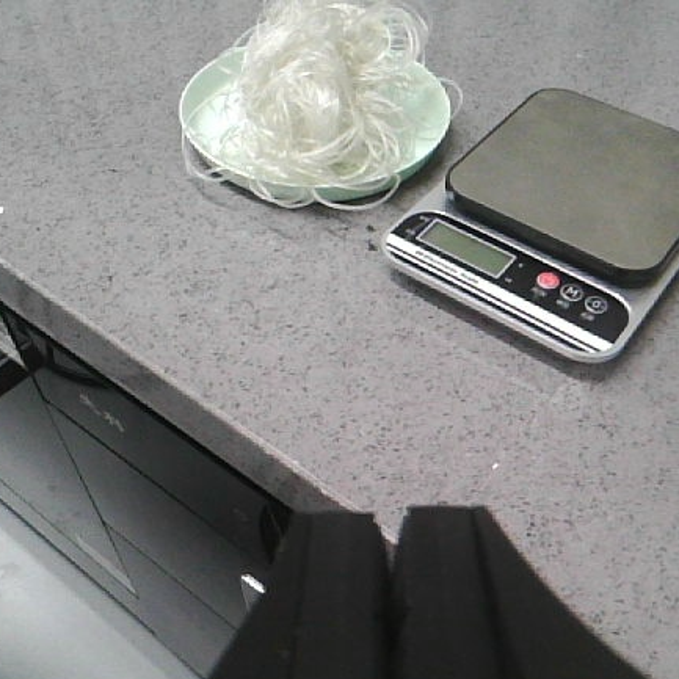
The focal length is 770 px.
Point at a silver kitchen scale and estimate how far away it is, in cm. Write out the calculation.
Location: (571, 215)
Opposite edges: (462, 158), (676, 270)
Size in pixels = √((676 − 462)² + (270 − 158)²) = 242 px
Actual size ≈ 14.0 cm
Depth = focal length × actual size / size in pixels = 770 × 14.0 / 242 = 44.5 cm
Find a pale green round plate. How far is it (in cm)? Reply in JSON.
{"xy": [206, 121], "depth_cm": 53.3}
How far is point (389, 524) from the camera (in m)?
0.35
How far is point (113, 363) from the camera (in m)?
0.43
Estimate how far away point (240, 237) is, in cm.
47.1
